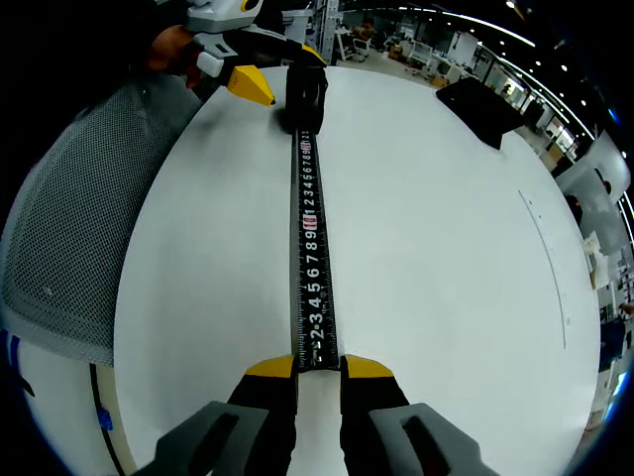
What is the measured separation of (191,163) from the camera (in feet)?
0.631

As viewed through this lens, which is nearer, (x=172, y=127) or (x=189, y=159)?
(x=189, y=159)

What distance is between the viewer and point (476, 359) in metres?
0.129

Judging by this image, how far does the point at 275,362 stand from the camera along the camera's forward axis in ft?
0.292

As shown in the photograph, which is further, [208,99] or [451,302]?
[208,99]

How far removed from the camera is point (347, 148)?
0.213 meters

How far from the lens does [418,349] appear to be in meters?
0.133

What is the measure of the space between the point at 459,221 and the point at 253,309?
0.695 feet

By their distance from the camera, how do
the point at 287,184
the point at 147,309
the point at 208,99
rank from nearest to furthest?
the point at 147,309, the point at 287,184, the point at 208,99

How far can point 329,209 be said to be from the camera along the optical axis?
0.175 meters

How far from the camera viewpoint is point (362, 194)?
18.5cm

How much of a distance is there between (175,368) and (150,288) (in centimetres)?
7.0

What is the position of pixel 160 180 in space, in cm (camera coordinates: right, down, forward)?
(-18.0, -8.0, 17.9)

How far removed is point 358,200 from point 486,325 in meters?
0.173

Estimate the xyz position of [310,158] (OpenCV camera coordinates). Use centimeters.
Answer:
(-0.9, -9.2, 19.4)

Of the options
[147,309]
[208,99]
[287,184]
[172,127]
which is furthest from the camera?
[208,99]

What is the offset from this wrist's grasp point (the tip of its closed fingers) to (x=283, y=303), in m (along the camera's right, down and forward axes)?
(-0.029, -0.025, 0.015)

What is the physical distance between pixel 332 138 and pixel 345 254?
14.6 centimetres

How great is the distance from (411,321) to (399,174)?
0.150 metres

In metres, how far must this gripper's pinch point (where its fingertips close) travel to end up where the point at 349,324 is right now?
0.023

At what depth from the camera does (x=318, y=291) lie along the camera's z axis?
12.6cm

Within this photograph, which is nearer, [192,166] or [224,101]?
[192,166]

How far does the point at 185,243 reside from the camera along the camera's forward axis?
15.2cm

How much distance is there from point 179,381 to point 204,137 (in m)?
0.271

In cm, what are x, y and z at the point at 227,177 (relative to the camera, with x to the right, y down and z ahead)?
(-9.1, -7.3, 18.5)

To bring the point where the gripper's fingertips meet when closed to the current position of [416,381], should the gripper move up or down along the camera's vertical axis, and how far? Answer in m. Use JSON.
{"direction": "down", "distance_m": 0.035}

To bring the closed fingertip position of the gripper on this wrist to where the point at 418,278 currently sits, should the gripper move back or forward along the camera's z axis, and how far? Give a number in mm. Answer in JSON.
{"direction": "forward", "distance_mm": 31}
